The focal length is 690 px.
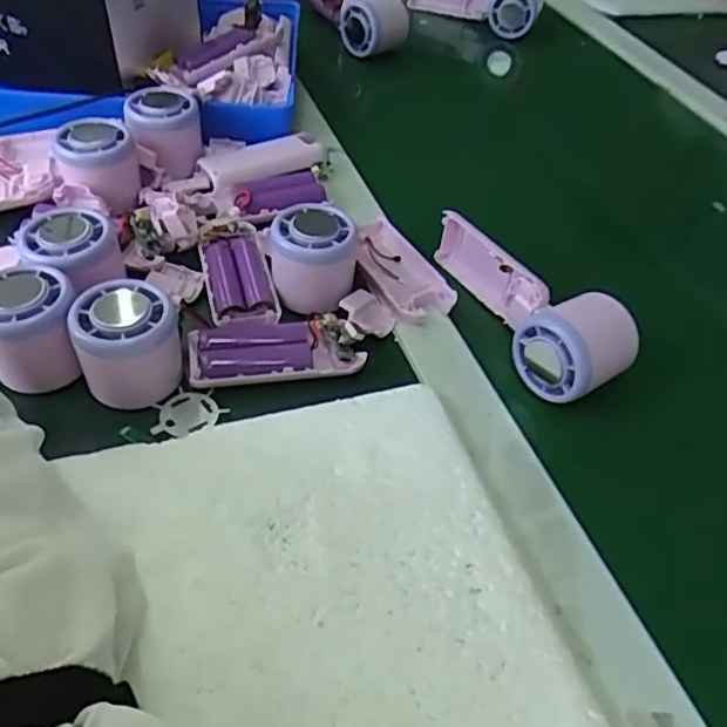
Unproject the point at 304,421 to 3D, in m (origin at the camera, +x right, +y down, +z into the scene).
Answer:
(-0.033, 0.033, 0.386)

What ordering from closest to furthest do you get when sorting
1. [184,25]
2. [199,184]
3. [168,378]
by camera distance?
[168,378]
[199,184]
[184,25]

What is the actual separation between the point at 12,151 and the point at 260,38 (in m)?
0.23

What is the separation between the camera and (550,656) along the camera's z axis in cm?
30.6

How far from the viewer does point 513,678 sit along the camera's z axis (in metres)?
0.30

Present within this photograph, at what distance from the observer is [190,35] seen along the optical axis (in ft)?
1.95

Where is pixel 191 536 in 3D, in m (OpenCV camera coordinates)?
(-0.084, 0.084, 0.334)

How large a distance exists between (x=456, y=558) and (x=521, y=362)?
151 mm

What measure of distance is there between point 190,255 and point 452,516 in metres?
0.26

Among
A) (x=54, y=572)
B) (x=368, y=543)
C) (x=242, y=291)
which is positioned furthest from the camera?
(x=242, y=291)

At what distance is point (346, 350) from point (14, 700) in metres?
0.25

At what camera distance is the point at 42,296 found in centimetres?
37.6

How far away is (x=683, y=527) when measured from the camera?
58.5 centimetres

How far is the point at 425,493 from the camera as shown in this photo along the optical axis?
1.175 ft

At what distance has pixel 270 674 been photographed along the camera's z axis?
0.29m

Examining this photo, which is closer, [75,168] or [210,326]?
[210,326]

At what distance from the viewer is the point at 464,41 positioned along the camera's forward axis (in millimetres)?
851

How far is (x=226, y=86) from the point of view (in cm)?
56.0

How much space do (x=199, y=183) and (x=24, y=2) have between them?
0.20 metres

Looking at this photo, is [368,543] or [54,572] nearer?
[54,572]

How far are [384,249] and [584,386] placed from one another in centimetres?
18.0

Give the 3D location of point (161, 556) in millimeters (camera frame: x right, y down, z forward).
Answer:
(-96, 91, 324)
